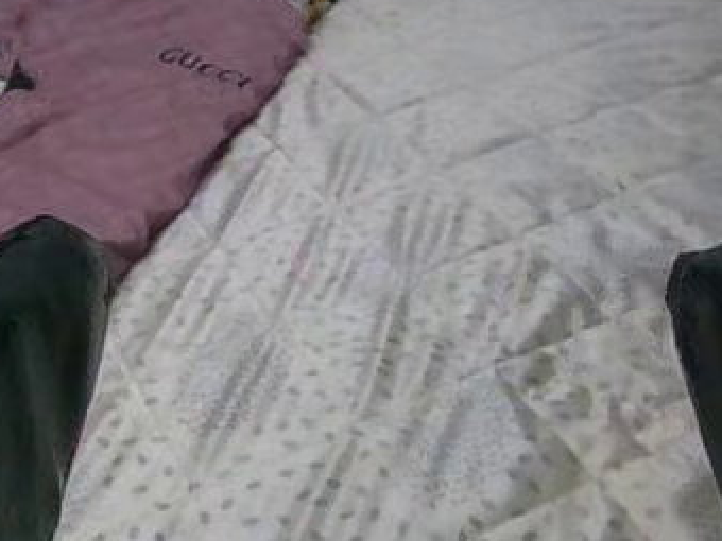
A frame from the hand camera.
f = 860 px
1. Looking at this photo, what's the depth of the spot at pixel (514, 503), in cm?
Somewhere near 47.4 centimetres.
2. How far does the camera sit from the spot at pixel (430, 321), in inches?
Estimated at 22.5 inches.
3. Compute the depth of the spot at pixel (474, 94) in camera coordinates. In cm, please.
Depth: 77.1 centimetres.
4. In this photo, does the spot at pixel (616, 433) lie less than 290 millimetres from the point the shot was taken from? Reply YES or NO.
NO
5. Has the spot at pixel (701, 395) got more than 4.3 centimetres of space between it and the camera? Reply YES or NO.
YES
